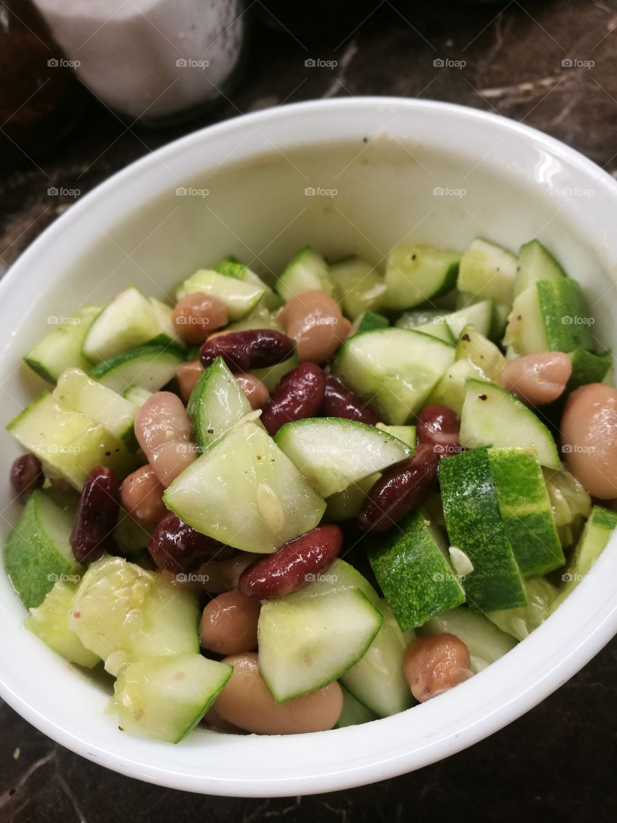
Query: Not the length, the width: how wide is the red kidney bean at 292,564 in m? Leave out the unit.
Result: 0.007
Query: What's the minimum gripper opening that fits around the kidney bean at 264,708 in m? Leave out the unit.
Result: 0.013
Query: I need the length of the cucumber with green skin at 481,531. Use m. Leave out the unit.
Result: 0.026
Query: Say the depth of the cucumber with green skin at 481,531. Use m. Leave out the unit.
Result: 0.161
